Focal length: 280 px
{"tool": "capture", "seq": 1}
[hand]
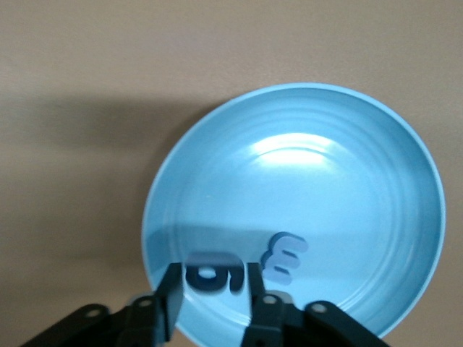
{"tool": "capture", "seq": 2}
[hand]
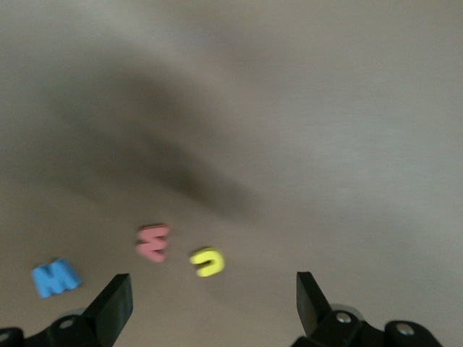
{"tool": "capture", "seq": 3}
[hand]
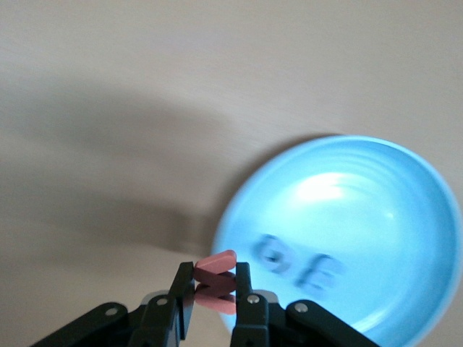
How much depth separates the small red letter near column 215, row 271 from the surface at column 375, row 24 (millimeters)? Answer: 61 mm.
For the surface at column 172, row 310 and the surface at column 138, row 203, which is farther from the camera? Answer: The surface at column 138, row 203.
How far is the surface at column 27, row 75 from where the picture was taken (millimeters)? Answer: 193 mm.
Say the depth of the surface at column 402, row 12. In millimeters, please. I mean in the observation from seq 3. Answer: 210 mm.
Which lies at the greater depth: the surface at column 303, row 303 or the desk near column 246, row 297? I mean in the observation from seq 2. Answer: The desk near column 246, row 297.
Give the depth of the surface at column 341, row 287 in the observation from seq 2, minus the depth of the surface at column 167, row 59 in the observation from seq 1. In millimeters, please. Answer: 90 mm.
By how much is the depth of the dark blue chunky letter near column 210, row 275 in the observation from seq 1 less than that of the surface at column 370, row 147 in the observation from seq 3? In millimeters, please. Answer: 42 mm.
